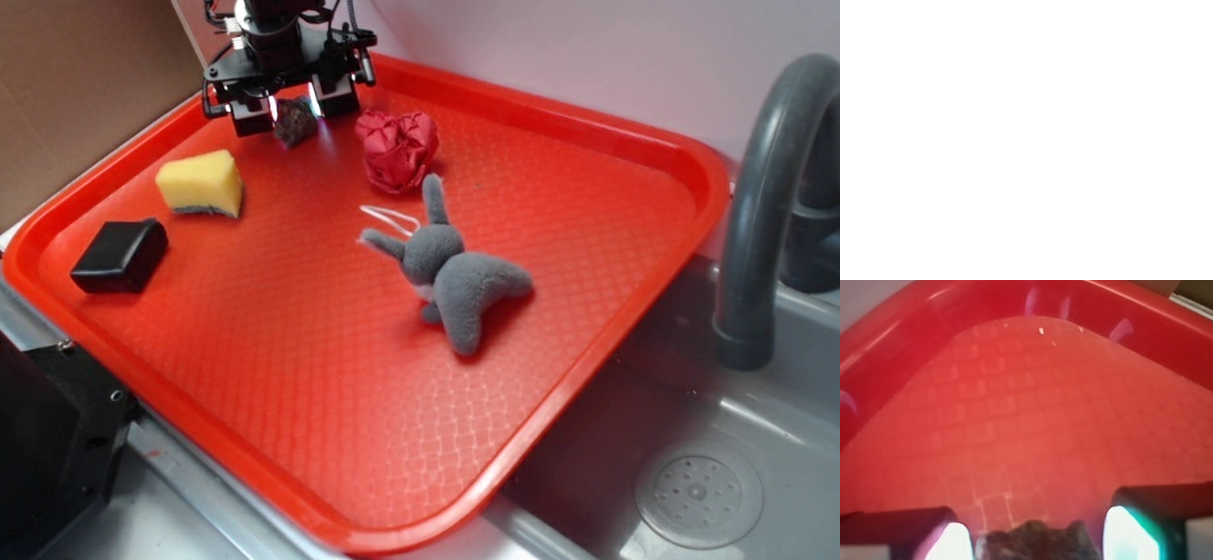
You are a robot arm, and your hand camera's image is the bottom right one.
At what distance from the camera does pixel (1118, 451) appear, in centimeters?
Approximately 8.4 centimeters.

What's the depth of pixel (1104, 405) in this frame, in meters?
I'd estimate 0.090 meters.

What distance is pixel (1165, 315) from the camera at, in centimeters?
8.9 centimeters.

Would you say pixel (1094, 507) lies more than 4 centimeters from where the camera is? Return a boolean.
True

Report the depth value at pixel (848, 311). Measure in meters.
It's about 0.074 meters away.

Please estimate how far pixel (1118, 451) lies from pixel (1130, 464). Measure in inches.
About 0.2 inches apart.

